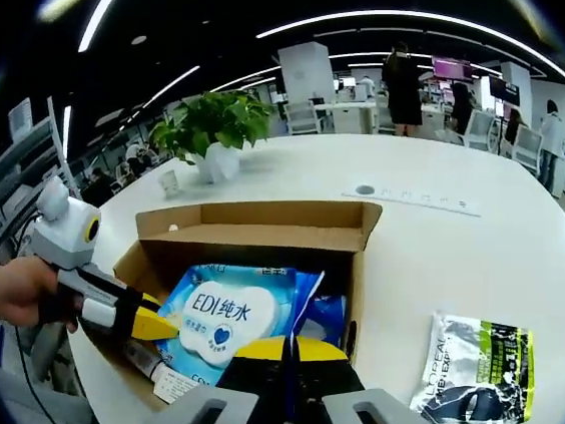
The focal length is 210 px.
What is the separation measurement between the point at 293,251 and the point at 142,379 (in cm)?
23.4

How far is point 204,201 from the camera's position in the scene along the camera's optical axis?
0.55 metres

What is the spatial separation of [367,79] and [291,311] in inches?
238.42

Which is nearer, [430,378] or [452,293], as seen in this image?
[430,378]

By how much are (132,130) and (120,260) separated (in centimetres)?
647.0

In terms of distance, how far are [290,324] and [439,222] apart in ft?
1.02

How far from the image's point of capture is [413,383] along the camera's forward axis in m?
0.11

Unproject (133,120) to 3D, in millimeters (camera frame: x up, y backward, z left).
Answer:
(2755, -4568, 4216)

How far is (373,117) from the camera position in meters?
2.74

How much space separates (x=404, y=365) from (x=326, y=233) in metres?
0.17

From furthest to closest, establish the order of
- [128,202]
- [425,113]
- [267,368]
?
[425,113] > [128,202] > [267,368]

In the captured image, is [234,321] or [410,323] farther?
[410,323]

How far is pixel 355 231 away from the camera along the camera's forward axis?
27.0cm

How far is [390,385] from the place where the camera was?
4.68 inches

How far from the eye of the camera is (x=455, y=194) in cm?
34.2

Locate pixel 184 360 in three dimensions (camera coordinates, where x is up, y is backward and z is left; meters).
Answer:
(-0.116, -0.126, 0.080)

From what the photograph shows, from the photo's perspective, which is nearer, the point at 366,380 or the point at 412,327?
the point at 366,380

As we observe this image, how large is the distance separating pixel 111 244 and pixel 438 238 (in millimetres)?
799

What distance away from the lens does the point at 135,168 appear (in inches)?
172.53

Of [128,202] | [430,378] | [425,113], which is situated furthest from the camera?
[425,113]

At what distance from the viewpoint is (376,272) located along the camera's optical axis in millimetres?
237

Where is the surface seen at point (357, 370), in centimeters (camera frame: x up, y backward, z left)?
(-13.9, -14.2, -6.7)

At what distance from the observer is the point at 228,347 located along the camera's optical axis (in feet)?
0.40
